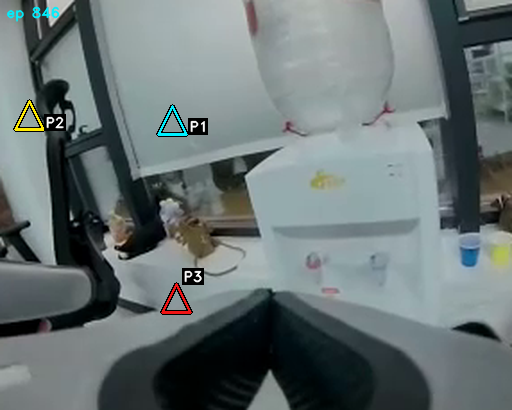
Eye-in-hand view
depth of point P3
1.28 m
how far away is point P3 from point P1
0.88 m
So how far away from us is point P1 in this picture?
1.30 m
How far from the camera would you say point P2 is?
1.74 m
